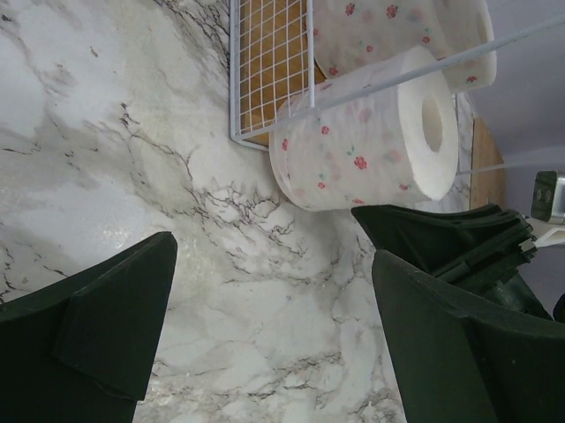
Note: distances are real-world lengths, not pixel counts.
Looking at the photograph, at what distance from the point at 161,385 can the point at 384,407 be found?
309mm

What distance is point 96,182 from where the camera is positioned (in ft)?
0.663

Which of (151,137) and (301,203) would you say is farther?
(301,203)

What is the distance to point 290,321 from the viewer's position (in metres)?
0.312

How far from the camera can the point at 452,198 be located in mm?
642

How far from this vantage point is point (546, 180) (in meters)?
0.282

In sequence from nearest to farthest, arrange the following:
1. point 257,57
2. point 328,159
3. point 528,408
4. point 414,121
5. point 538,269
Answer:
point 528,408
point 414,121
point 328,159
point 257,57
point 538,269

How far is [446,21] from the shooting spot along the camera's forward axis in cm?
28.1

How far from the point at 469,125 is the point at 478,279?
60.7 cm

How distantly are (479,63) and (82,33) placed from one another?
13.97 inches

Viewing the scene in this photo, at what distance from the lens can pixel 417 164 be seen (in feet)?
0.723

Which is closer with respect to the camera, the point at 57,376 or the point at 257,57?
the point at 57,376

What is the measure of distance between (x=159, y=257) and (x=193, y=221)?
11.7 centimetres

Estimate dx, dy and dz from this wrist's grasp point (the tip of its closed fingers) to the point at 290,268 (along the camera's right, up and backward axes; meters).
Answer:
(0.012, -0.029, -0.167)

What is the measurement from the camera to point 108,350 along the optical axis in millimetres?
94

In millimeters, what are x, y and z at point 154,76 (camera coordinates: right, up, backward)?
(-88, 94, -232)

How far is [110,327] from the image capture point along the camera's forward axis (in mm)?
96

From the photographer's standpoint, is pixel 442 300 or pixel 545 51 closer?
pixel 442 300

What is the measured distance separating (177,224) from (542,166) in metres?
0.969

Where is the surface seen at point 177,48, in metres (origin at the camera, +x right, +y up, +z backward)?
(-0.077, 0.120, -0.246)

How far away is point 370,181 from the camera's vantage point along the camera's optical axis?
9.39 inches

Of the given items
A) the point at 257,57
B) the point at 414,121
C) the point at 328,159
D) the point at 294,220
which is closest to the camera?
the point at 414,121

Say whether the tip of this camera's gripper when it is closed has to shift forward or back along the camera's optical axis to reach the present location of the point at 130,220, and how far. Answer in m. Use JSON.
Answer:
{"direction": "forward", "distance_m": 0.066}

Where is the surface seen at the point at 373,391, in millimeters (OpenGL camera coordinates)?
(105, -208, -406)

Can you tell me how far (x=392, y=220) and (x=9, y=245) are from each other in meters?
0.251

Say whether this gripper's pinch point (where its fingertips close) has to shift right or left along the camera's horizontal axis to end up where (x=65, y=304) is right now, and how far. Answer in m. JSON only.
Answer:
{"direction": "left", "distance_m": 0.046}

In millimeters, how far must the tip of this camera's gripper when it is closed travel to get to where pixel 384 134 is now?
118
